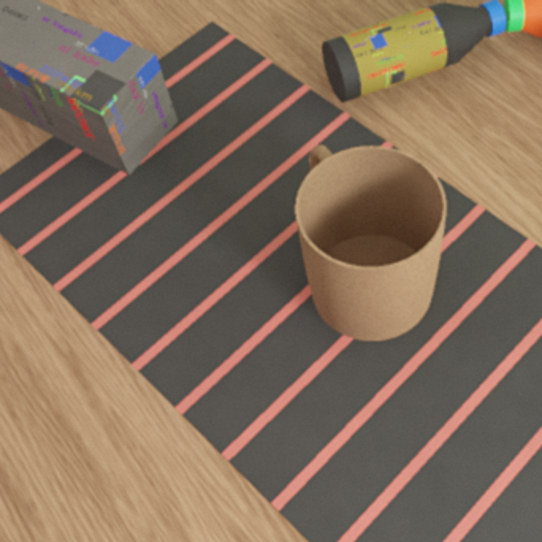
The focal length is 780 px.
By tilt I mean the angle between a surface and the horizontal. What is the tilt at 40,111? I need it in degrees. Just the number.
90
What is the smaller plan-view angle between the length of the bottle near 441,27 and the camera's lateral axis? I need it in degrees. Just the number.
20
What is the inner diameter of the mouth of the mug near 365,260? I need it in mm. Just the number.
96
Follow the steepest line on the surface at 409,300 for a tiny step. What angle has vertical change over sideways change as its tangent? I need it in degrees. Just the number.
89
